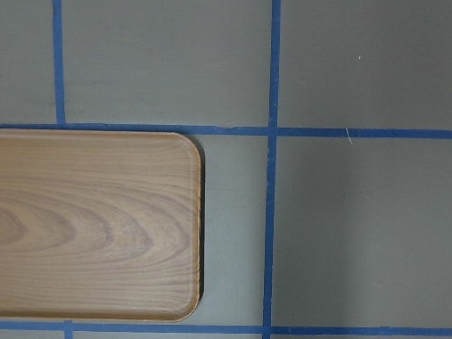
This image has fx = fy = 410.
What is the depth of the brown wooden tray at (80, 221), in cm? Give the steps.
Actual size ≈ 22.4 cm
Opposite edges: (79, 317), (81, 131)
Size in the image = √((81 - 79)² + (317 - 131)²) = 186 px
Distance from the camera = focal length × actual size / size in the image = 410 × 22.4 / 186 = 49.4 cm
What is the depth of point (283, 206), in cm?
48.8
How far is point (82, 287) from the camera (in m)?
0.499
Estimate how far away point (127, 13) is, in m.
0.461
